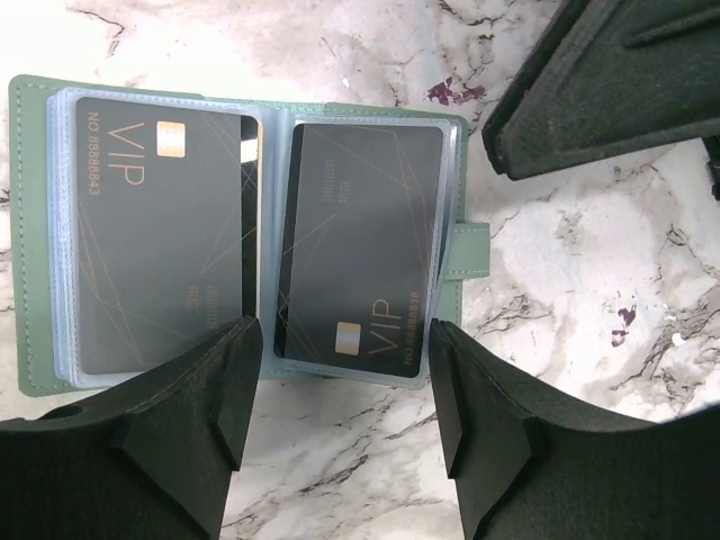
<question>Depth check: is pixel x=162, y=264 in front of pixel x=493, y=17 from the camera's point of view?
[A] Yes
[B] No</question>
<answer>A</answer>
<question>Which one's further back, pixel x=426, y=329 or pixel x=347, y=507?
[A] pixel x=426, y=329
[B] pixel x=347, y=507</question>
<answer>B</answer>
<question>nearer the camera? pixel x=372, y=317 or pixel x=335, y=420
[A] pixel x=372, y=317
[B] pixel x=335, y=420</question>
<answer>A</answer>
<question>dist pixel x=335, y=420 to pixel x=347, y=507?
[A] 4 cm
[B] 2 cm
[C] 15 cm
[D] 8 cm</question>
<answer>A</answer>
<question>Guess how far pixel x=296, y=260 is from the lens.
[A] 31 cm
[B] 16 cm
[C] 4 cm
[D] 8 cm</question>
<answer>B</answer>
<question>Pixel x=162, y=264 to pixel x=296, y=260, how far?
[A] 4 cm
[B] 6 cm</question>
<answer>A</answer>
<question>Tell me how far it is between pixel x=426, y=329 and pixel x=493, y=17.
[A] 13 cm
[B] 20 cm</question>
<answer>A</answer>
